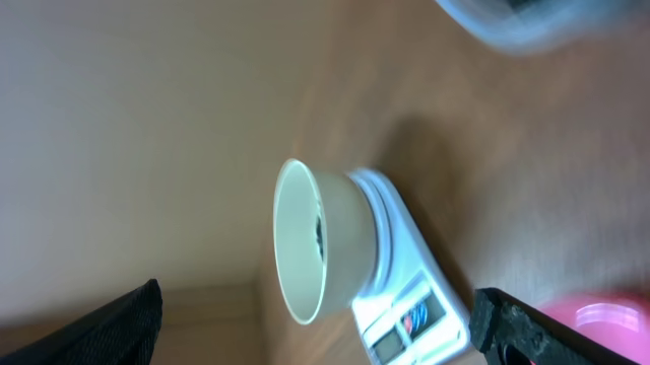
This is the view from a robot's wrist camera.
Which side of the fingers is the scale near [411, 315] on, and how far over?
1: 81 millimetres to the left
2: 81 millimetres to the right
2: 81 millimetres to the right
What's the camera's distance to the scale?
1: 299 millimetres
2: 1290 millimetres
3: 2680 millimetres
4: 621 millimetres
1: 299 millimetres
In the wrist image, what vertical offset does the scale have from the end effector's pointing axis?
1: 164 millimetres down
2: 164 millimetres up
1: 164 millimetres down
